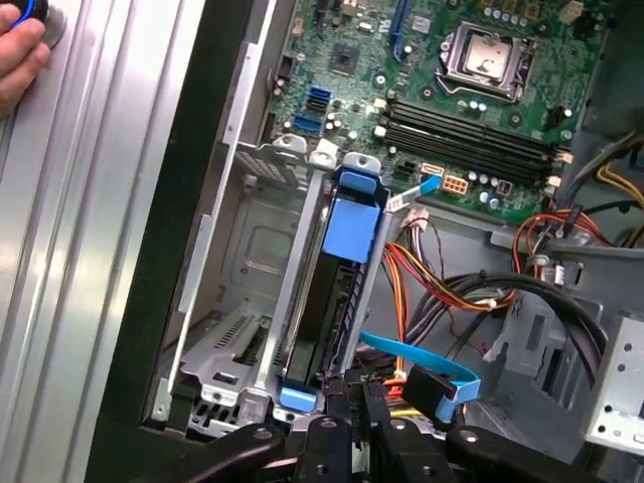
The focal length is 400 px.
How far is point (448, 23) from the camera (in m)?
0.322
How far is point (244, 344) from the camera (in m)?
0.251
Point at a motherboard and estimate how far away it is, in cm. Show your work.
Position in the image: (461, 91)
Edges: (286, 42), (578, 118)
Size in the image = sqrt((578 - 286)^2 + (118 - 42)^2) = 302 px
Real size: about 24.8 cm
Distance from the camera = focal length * real size / size in the image = 400 * 24.8 / 302 = 32.8 cm
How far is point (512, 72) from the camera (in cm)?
31.9
